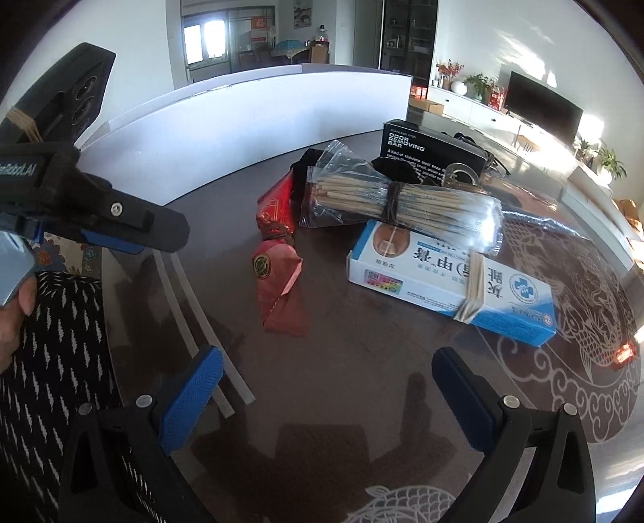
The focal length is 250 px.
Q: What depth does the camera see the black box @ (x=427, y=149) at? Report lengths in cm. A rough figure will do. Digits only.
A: 18
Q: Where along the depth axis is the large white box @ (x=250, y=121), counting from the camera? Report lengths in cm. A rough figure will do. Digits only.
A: 21
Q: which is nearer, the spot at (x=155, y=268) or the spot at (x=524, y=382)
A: spot at (x=524, y=382)
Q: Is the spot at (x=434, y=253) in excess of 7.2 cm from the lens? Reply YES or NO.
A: YES
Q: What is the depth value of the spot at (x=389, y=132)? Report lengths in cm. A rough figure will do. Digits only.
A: 19
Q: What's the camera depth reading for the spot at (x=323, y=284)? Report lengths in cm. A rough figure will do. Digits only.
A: 13
